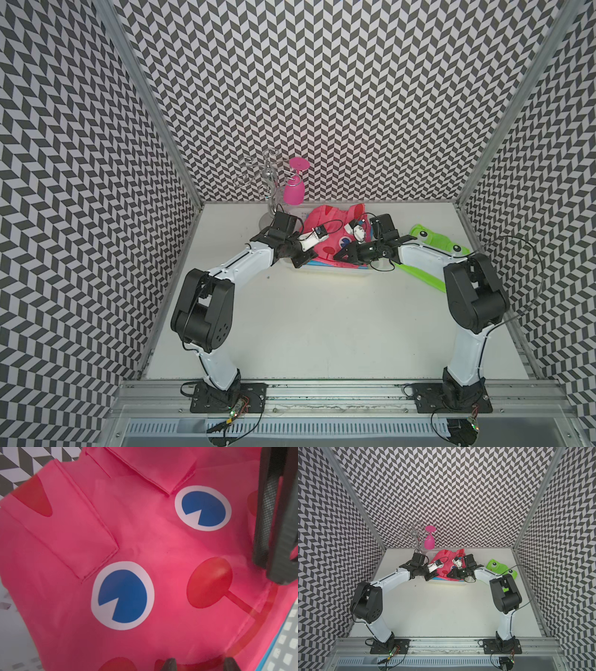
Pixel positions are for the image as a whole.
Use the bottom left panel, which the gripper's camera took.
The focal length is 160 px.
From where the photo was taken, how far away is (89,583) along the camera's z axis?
143mm

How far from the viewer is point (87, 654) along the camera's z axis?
124 millimetres

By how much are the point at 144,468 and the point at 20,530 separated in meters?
0.117

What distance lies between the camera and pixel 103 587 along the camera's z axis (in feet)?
0.449

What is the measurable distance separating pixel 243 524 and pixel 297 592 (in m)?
0.062

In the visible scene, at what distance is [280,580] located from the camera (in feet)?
0.264

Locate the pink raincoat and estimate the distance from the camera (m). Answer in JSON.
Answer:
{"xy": [160, 556], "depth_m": 0.133}

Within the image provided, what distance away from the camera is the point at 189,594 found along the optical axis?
11.8 centimetres

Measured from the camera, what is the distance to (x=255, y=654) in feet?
0.285

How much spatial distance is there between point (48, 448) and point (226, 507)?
1.031 feet

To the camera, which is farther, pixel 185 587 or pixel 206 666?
pixel 185 587

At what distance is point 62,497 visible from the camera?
16.6cm

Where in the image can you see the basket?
[295,628]

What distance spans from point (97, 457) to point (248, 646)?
0.201 metres

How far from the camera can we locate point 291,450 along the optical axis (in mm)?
63

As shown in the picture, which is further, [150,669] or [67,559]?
[67,559]

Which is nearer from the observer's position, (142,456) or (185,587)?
(185,587)

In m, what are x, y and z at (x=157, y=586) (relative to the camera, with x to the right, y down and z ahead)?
(0.008, 0.020, 0.126)

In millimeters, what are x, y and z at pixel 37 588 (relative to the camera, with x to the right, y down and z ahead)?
(-86, 23, 149)
